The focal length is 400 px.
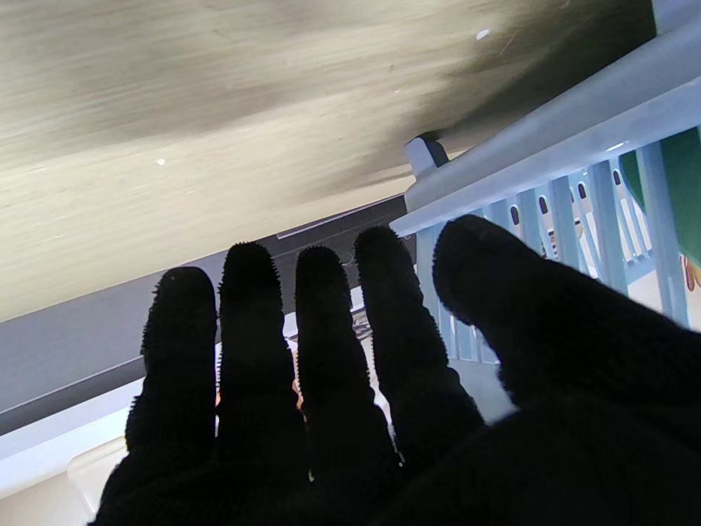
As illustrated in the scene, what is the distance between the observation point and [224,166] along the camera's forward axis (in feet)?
0.71

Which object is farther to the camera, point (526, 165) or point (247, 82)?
point (526, 165)

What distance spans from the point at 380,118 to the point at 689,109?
0.457 feet

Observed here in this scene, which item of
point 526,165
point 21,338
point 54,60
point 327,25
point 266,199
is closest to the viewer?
point 54,60

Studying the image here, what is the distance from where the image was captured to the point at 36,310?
40.9cm

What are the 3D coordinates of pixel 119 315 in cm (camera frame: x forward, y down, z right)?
(47.0, 6.3, -28.2)

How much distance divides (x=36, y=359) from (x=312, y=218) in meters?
0.36

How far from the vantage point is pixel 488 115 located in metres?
0.31

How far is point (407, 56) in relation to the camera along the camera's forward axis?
172mm

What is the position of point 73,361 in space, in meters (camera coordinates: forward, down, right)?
(0.455, 0.117, -0.330)

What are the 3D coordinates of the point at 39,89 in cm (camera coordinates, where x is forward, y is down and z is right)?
(10.6, -4.9, -8.8)

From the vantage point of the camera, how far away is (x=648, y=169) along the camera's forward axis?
16.2cm

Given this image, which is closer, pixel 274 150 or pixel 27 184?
pixel 27 184

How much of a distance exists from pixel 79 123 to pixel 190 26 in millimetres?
55

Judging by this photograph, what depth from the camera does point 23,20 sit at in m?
0.09

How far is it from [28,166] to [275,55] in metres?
0.10

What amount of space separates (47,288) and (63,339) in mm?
151

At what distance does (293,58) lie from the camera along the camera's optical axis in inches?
5.50

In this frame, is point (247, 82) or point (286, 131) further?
point (286, 131)

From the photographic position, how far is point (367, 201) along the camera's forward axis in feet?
1.66

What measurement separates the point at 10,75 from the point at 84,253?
0.670 feet

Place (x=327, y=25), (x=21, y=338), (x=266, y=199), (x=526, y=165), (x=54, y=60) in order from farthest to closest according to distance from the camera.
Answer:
(x=21, y=338) > (x=266, y=199) > (x=526, y=165) > (x=327, y=25) > (x=54, y=60)

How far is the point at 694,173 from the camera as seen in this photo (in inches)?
5.78
